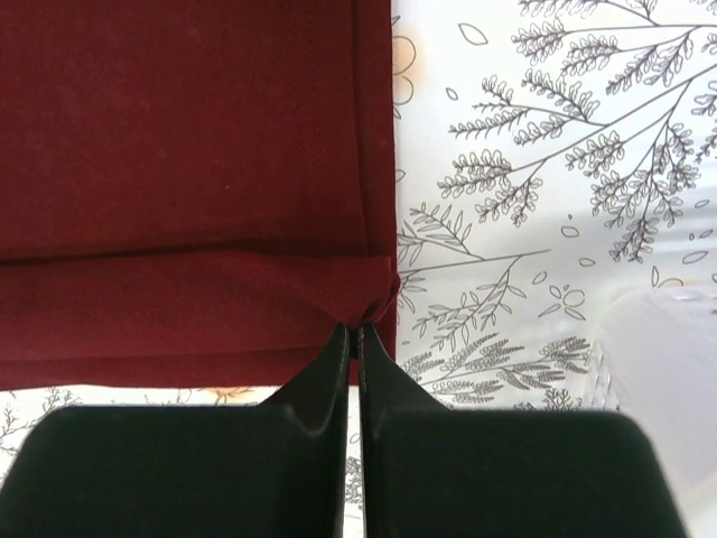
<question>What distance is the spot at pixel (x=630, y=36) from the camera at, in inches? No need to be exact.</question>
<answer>about 5 in</answer>
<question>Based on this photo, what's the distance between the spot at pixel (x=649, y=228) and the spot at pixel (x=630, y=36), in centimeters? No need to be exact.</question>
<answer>about 7 cm</answer>
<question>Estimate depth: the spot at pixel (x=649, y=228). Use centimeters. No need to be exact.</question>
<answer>about 16 cm</answer>
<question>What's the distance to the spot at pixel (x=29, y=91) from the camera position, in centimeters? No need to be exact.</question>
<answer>about 14 cm</answer>
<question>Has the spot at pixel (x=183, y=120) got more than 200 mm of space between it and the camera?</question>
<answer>no</answer>
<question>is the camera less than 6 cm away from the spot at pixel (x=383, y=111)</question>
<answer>no</answer>
